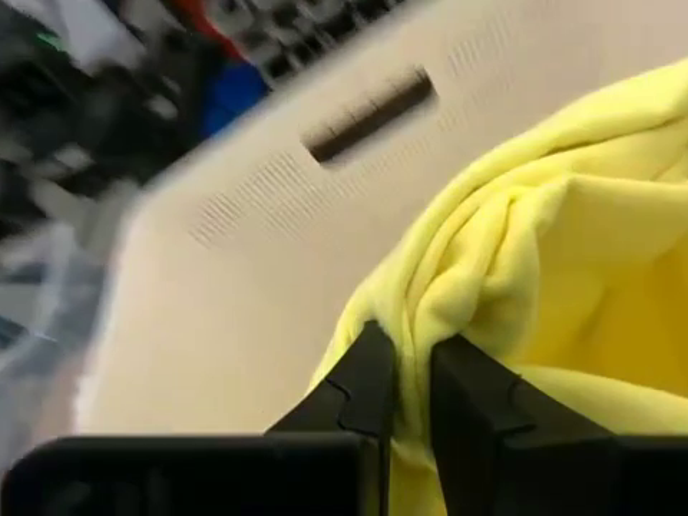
1. If you stretched a string from pixel 542,62 straight to pixel 440,326, how long would it be?
The vector from pixel 542,62 to pixel 440,326 has a length of 229 millimetres.
2. Say whether pixel 440,326 is located less than 40 millimetres from the camera that shot this.
No
3. Please determine whether pixel 542,62 is closer to the camera than pixel 532,258.
No
